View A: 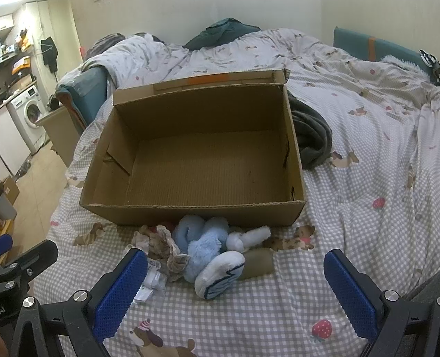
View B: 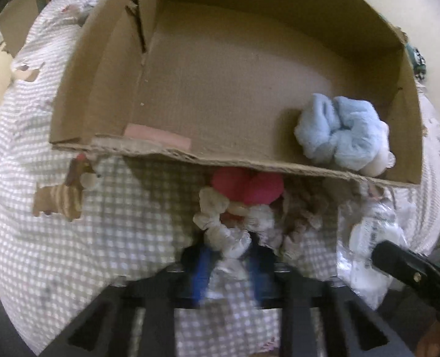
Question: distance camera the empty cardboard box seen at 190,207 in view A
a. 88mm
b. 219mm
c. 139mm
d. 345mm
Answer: b. 219mm

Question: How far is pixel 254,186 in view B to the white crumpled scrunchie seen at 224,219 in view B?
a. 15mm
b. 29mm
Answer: b. 29mm

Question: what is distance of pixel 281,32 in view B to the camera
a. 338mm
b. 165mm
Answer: b. 165mm

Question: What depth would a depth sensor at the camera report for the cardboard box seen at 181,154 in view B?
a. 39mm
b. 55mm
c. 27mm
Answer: b. 55mm

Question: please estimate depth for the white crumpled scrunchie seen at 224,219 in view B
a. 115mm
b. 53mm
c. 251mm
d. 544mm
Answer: a. 115mm

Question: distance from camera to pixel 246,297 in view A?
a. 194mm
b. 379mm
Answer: a. 194mm

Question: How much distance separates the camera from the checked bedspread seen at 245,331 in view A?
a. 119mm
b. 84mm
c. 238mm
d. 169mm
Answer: d. 169mm

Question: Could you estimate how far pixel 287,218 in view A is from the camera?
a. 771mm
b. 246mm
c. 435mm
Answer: b. 246mm

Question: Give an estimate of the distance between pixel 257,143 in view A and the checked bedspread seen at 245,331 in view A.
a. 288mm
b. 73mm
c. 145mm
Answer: a. 288mm

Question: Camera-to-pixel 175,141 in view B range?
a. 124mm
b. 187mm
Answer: a. 124mm

